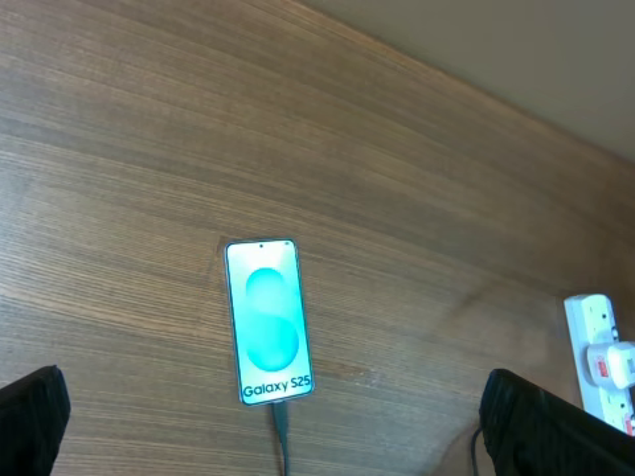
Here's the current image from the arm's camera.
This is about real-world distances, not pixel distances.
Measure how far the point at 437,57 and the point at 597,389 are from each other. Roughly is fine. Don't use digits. Forty-five centimetres.
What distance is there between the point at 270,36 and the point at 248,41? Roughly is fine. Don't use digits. Three centimetres.
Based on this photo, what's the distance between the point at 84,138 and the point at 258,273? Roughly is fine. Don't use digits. Nineteen centimetres.
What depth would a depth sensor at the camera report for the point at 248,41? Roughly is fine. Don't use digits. Forty-four centimetres.
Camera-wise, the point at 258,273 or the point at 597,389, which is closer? The point at 258,273.
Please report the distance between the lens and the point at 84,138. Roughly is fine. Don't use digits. Thirty-five centimetres.
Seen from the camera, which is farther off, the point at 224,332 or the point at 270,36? The point at 270,36.
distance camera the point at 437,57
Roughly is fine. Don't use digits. Fifty-three centimetres.
